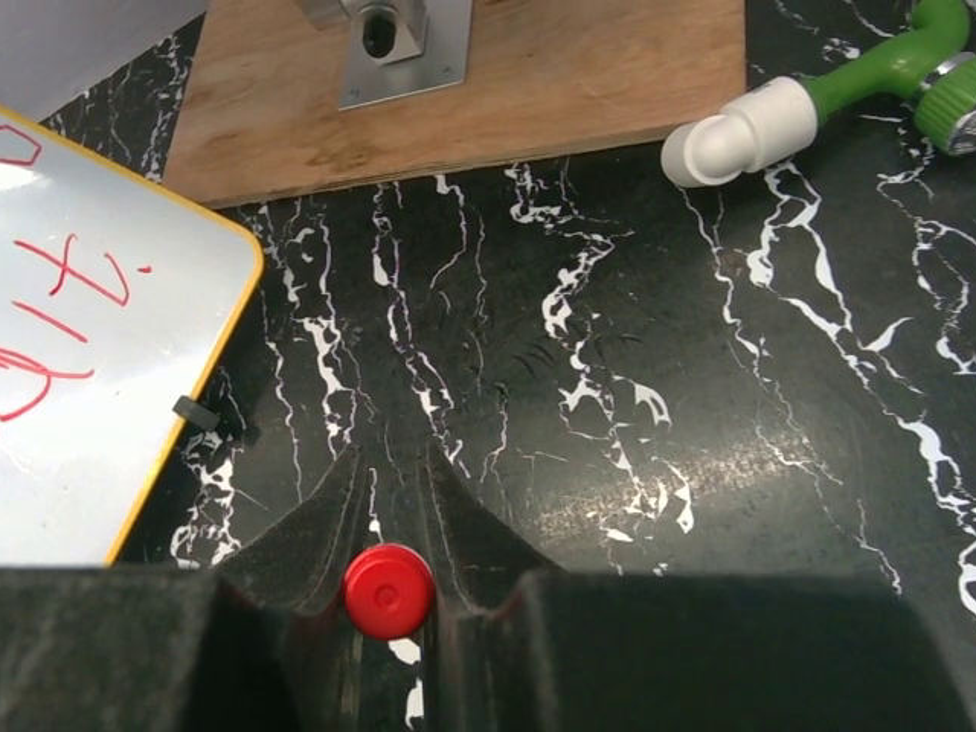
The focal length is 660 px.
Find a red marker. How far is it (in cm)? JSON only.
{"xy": [388, 590], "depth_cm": 9.3}
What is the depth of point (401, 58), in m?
0.468
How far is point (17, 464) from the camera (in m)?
0.433
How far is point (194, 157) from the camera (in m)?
0.547
